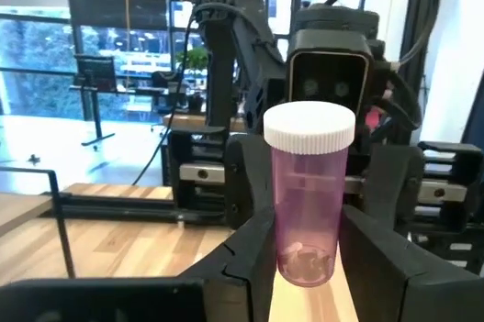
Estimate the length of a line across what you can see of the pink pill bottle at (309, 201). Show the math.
Real size ≈ 6.5 cm
Edges: (309, 101), (309, 286)
Apparent size = 286 − 101 = 185 px
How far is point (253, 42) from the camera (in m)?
0.348
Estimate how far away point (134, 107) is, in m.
4.007
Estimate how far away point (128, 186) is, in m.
0.759
